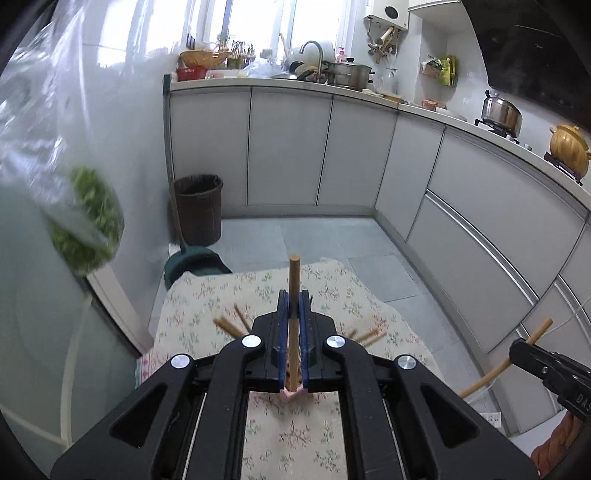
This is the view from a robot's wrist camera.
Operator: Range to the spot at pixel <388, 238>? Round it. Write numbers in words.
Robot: one hundred thirty-one centimetres
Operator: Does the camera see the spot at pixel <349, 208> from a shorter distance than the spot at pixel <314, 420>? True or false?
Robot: false
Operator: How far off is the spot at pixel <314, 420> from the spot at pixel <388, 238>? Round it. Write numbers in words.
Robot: one hundred seventeen centimetres
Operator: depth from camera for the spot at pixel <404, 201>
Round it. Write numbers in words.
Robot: one hundred twelve centimetres
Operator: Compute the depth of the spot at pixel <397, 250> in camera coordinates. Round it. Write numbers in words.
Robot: one hundred twenty-two centimetres
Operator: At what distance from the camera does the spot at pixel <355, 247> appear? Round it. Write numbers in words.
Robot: one hundred twenty centimetres
